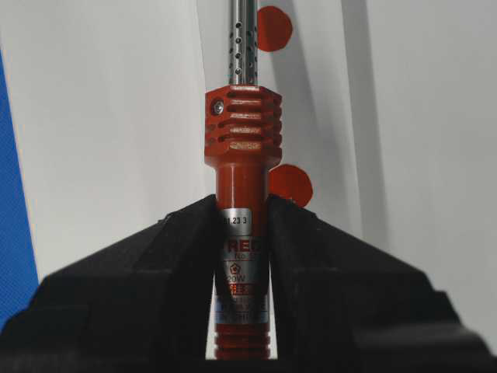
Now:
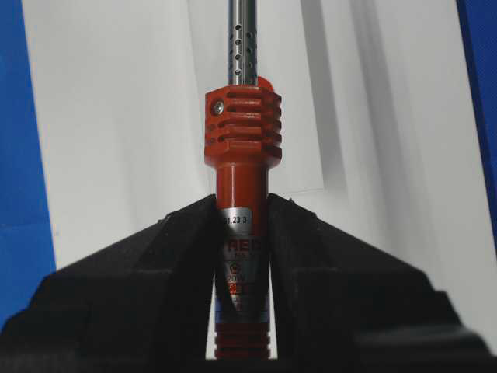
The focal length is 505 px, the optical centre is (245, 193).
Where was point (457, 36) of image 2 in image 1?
out of view
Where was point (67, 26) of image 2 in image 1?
[53, 85]
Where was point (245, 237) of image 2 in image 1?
moved
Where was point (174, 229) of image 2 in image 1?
on the gripper
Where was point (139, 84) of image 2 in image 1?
[140, 158]
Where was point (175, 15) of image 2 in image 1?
[184, 72]
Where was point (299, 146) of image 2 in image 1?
hidden
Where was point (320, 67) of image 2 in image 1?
[361, 140]
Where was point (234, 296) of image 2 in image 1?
moved
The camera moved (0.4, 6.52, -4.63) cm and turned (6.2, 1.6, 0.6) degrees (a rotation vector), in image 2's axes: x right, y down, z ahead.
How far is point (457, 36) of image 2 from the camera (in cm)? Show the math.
Match in image 1: out of view, so can't triangulate
Depth by eye ≈ 26.3 cm
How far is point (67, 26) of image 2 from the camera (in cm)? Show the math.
Match in image 1: (53, 85)
Lens distortion: small
With the camera's turn undone = (53, 85) rotated by (-6.2, -1.6, -0.6) degrees = (39, 142)
Shift in y = 142 - 26 = 116 px
Pixels from centre = 142 - 193 = -51 px
Depth = (focal length × move down - pixels from centre × move ahead) / shift = (505 × 6.52 - (-51) × (-4.63)) / 116 = (3292.6 - 236.13) / 116 = 3056.47 / 116 = 26.3 cm
